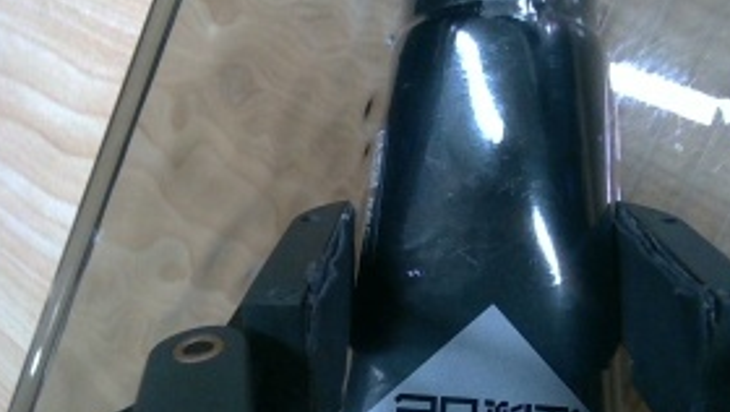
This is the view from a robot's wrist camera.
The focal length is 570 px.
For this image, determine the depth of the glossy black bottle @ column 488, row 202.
Approx. 8.3 cm
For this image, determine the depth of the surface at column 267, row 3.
Approx. 9.5 cm
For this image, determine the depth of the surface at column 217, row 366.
Approx. 6.5 cm
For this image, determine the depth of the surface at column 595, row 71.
Approx. 8.7 cm
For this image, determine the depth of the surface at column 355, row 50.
Approx. 12.1 cm
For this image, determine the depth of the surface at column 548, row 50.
Approx. 8.4 cm
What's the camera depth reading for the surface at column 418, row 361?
Approx. 8.0 cm
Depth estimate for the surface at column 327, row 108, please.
Approx. 12.2 cm
